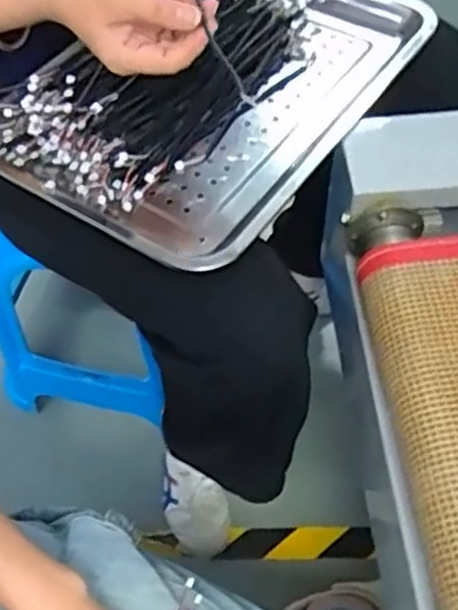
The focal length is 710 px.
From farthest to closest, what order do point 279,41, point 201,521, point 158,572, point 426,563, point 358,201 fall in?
point 201,521 → point 279,41 → point 358,201 → point 158,572 → point 426,563

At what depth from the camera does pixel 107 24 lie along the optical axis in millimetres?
535

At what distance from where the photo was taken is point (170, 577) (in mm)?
525

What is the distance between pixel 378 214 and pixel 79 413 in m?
0.728

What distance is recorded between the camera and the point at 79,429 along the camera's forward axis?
115.2cm

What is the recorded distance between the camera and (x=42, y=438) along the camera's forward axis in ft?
3.778

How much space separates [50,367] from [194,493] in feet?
0.897

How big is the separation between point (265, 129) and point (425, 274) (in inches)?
8.11

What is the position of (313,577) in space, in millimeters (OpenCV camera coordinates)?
(117, 376, 971)

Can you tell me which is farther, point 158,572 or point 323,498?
point 323,498

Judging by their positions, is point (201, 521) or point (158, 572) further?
point (201, 521)

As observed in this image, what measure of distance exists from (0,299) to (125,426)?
0.323 metres

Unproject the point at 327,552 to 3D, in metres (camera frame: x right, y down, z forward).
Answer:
(0.137, 0.347, 0.986)

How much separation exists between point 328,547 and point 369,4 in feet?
2.275

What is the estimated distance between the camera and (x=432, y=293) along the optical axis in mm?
526

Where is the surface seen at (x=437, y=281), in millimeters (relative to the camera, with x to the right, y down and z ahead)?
(155, -17, 531)

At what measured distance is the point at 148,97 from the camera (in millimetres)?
627

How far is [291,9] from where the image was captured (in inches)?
28.09

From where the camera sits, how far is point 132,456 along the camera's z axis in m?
1.134

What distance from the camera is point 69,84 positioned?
0.637m

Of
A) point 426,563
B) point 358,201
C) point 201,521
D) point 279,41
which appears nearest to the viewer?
point 426,563

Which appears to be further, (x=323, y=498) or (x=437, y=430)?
(x=323, y=498)

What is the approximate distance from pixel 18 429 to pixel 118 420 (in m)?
0.166
